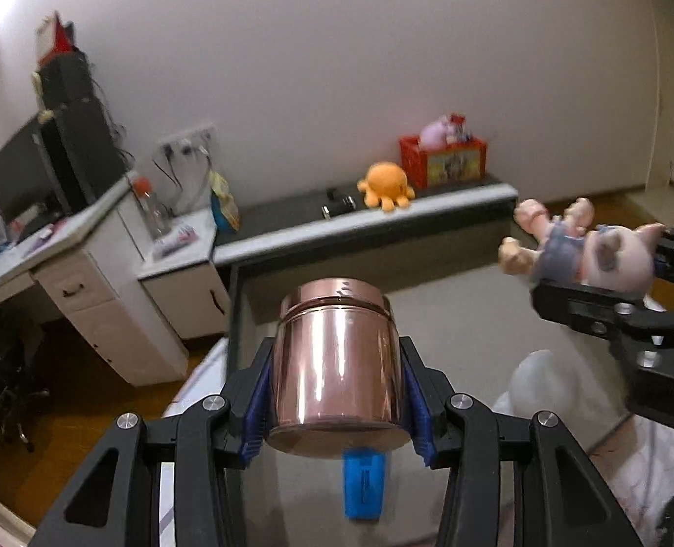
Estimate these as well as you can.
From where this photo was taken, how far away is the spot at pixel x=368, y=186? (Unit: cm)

104.4 cm

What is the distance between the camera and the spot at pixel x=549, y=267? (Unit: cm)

9.3 cm

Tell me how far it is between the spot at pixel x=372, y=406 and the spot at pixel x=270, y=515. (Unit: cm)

14.3 cm

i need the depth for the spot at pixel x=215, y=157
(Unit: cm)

107.7 cm

